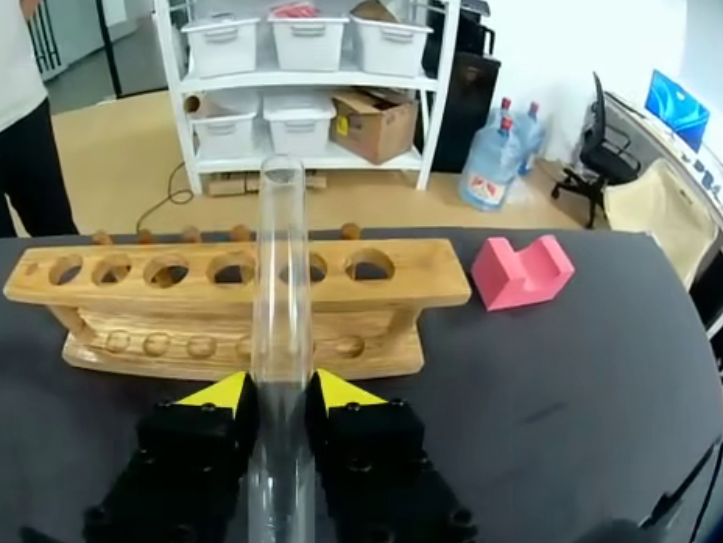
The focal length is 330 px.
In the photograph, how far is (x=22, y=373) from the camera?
0.135m

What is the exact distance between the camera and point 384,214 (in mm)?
1493

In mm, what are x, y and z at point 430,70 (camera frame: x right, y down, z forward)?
(362, -896, 1290)

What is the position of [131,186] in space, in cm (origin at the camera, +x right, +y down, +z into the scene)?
(-123.1, -46.4, 143.1)

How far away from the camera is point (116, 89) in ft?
7.199

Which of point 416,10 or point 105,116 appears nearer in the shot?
point 416,10

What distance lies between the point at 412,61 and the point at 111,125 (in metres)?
2.344

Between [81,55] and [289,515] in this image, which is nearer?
[289,515]

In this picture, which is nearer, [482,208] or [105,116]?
[482,208]

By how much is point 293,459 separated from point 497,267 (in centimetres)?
19.5

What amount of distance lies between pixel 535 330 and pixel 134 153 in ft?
7.323

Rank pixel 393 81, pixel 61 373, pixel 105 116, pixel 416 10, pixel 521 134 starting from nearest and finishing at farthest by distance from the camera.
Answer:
pixel 61 373, pixel 393 81, pixel 416 10, pixel 521 134, pixel 105 116

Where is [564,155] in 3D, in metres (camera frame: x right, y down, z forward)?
(1.701, -0.876, 2.181)

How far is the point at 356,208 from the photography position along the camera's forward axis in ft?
4.895

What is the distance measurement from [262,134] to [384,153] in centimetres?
57.0

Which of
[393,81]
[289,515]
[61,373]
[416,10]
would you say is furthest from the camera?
[416,10]

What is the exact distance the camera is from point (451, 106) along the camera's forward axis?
1.478m

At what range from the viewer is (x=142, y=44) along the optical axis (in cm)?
197.6

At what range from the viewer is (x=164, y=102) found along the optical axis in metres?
2.179

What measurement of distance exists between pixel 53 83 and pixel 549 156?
186.89 inches

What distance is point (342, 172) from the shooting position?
1.665 meters

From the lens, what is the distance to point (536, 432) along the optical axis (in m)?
0.185

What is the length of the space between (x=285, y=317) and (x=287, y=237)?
0.099 ft
